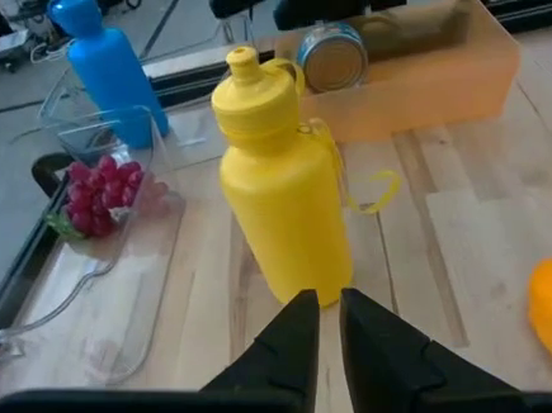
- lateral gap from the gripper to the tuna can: 36 mm to the right
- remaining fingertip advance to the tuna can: 431 mm
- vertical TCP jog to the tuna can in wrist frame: 87 mm up
